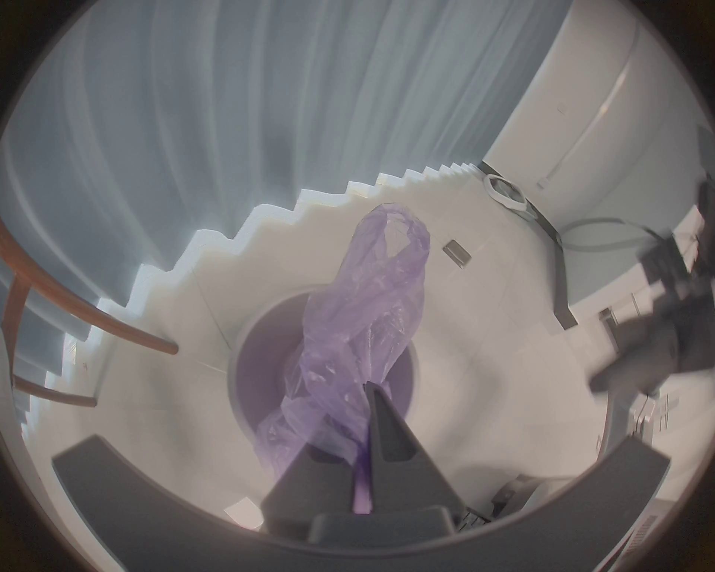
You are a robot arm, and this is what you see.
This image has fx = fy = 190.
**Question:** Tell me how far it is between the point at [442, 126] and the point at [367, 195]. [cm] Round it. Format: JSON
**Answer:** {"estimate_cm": 55}

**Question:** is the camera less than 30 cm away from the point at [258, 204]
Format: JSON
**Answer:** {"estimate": false}

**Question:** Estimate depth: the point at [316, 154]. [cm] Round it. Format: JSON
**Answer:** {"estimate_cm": 55}

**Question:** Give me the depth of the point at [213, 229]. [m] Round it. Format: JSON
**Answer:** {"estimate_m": 0.47}

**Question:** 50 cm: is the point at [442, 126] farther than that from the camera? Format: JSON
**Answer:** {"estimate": true}

